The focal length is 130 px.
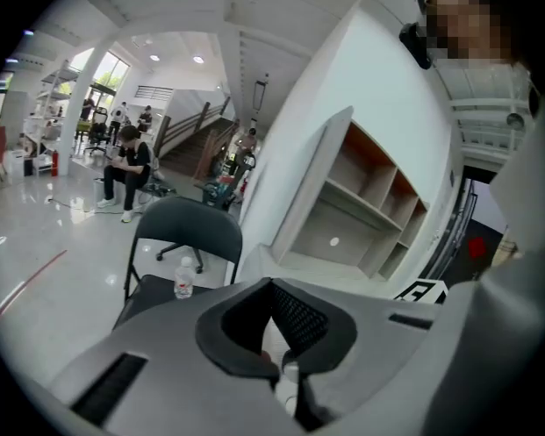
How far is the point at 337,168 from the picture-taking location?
0.509 m

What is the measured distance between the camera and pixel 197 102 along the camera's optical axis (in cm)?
302.1

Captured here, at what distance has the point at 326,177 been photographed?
375 mm

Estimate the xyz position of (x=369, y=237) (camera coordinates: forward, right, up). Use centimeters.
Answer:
(69.3, 59.0, -11.9)

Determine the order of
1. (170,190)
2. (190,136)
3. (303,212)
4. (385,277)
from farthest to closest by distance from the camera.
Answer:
(190,136) → (170,190) → (385,277) → (303,212)

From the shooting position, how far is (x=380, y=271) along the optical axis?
0.793 metres

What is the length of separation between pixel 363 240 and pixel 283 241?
54.6 cm

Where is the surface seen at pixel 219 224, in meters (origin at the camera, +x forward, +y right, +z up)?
(0.511, -0.213, -0.025)

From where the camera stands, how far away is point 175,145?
10.402 ft

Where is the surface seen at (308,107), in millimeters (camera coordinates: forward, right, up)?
(451, 154, 470)

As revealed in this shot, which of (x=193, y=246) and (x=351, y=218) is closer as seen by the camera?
(x=193, y=246)

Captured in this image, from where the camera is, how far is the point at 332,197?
535 millimetres

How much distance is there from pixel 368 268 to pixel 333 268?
0.924 ft

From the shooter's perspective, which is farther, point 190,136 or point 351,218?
point 190,136

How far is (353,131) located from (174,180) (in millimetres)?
3273

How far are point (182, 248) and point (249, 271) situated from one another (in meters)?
1.093

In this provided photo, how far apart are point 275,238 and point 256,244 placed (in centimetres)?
8.5

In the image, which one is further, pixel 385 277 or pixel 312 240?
pixel 385 277

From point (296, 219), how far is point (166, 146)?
430.6 cm

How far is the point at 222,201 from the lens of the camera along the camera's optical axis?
3.218 feet

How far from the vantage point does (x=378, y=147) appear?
1.235ft

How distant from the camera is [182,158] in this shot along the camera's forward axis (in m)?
3.054

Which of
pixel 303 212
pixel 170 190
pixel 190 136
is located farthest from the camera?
pixel 190 136
